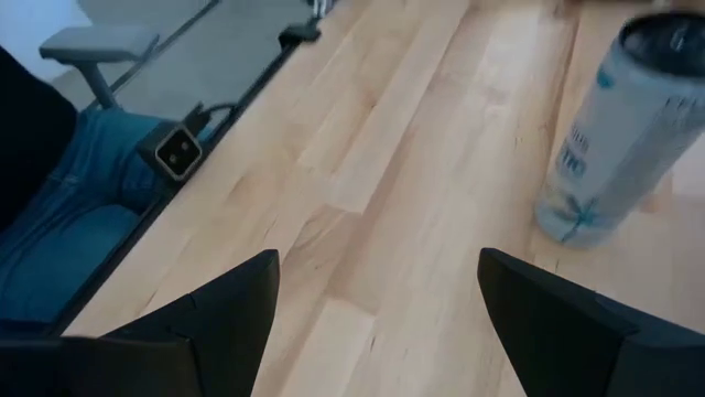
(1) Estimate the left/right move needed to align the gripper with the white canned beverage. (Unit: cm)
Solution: right 13.6
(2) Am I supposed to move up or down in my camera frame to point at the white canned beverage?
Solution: up
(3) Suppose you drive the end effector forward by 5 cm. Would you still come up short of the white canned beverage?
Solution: yes
